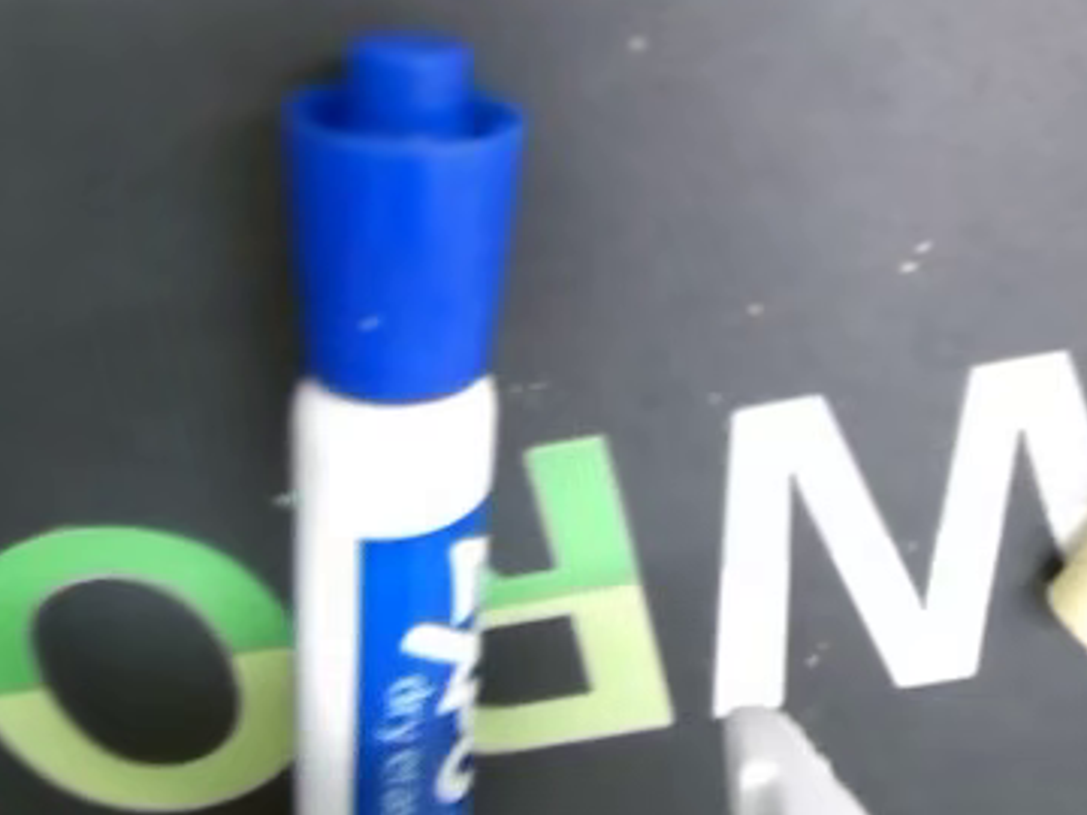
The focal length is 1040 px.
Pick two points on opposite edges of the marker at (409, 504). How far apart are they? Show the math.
True size ~ 1.6 cm
Edge pixels: (297, 504), (484, 504)
Size in the image = 484 - 297 = 187 px
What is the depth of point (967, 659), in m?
0.118
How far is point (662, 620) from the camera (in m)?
0.115
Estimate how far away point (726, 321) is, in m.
0.100
